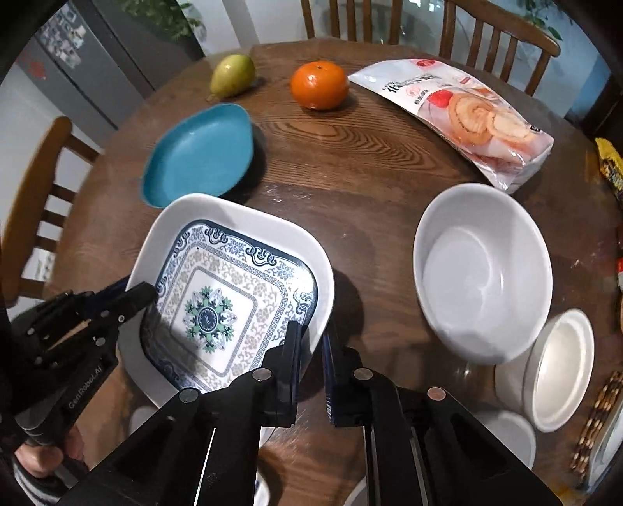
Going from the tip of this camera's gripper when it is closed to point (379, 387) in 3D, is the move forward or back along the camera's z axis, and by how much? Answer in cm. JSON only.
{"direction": "back", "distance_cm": 5.8}

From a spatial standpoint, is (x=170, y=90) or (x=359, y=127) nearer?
(x=359, y=127)

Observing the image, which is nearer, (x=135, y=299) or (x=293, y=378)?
(x=293, y=378)

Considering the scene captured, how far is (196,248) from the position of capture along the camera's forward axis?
0.179 metres

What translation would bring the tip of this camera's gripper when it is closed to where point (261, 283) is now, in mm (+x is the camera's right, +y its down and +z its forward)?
(-34, -25, 34)

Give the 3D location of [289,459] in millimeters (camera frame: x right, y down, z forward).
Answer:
(-17, 159, 152)

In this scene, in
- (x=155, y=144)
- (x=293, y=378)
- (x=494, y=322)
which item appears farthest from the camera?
(x=155, y=144)

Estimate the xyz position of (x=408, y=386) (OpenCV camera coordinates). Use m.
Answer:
(0.076, 0.091, 0.158)

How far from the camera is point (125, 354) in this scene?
14.3 cm

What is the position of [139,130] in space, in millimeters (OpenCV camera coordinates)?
(-300, -242, 293)

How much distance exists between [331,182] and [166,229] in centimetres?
15.1

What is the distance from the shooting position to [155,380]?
0.152m

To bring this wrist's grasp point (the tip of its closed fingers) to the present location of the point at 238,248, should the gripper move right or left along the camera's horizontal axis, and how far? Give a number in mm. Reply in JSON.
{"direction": "left", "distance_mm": 53}

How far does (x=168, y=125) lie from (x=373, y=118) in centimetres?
29.8

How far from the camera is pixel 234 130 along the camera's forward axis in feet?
0.740

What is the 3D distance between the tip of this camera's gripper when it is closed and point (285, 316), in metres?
0.031

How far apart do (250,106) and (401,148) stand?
0.637ft

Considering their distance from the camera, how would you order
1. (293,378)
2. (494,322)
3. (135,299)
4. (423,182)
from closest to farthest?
(293,378), (494,322), (135,299), (423,182)

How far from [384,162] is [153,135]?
33.8cm

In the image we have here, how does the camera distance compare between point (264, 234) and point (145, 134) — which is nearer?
point (264, 234)

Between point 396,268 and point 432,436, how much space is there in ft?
0.467

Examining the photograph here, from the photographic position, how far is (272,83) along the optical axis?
263 millimetres

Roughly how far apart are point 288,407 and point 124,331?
0.166 metres

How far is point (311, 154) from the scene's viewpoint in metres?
0.219

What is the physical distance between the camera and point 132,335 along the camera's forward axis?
15.9 cm

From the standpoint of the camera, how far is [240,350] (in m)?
0.158

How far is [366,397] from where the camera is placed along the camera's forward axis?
0.071m
